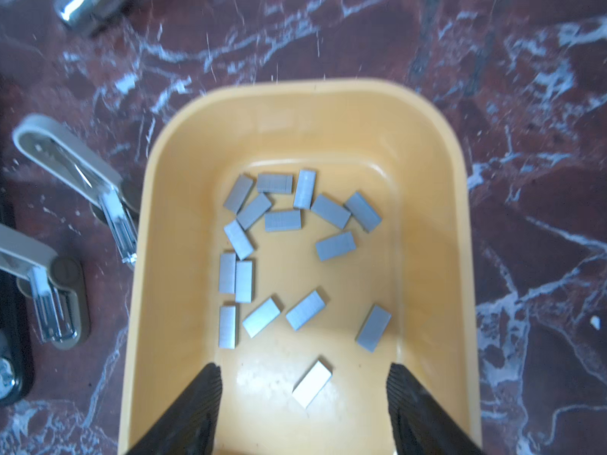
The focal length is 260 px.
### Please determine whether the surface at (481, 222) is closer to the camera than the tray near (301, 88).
no

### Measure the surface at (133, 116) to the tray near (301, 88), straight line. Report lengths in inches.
approximately 6.7 inches

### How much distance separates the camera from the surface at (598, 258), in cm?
approximately 17.2 centimeters

